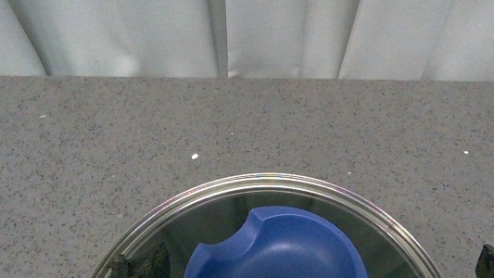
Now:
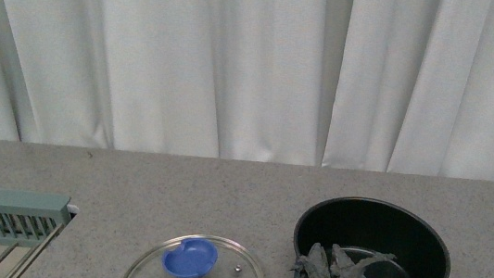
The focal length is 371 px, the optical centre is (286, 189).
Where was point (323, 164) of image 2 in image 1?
[231, 73]
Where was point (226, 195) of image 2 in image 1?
[41, 155]
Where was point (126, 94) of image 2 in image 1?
out of view
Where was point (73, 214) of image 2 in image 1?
out of view
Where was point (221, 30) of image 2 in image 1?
out of view
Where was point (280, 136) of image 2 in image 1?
[140, 27]
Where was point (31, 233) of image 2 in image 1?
out of view
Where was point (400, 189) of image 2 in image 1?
[361, 111]
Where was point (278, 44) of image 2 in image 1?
out of view
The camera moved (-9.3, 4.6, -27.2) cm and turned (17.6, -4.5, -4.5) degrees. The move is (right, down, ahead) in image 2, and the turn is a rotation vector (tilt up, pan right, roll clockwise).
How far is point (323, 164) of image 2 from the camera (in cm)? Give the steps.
Same point in image 1: (231, 73)
Lens distortion: small
With the camera's turn undone = (231, 73) rotated by (-17.6, 4.5, 4.5) degrees = (267, 188)
Parallax in x = 267 - 323 = -56 px
Pixels from centre = 267 - 286 = -19 px
Depth = (focal length * move right - pixels from centre * move ahead) / parallax = (371 * (-9.3) - (-19) * (-27.2)) / (-56) = (-3450.3 - 516.8) / (-56) = -3967.1 / (-56) = 70.8 cm
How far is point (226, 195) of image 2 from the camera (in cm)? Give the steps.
Same point in image 1: (41, 155)
Lens distortion: small
With the camera's turn undone = (41, 155) rotated by (-17.6, 4.5, 4.5) degrees = (77, 252)
Parallax in x = 77 - 226 = -149 px
Pixels from centre = 77 - 286 = -209 px
Depth = (focal length * move right - pixels from centre * move ahead) / parallax = (371 * (-9.3) - (-209) * (-27.2)) / (-149) = (-3450.3 - 5684.8) / (-149) = -9135.1 / (-149) = 61.3 cm
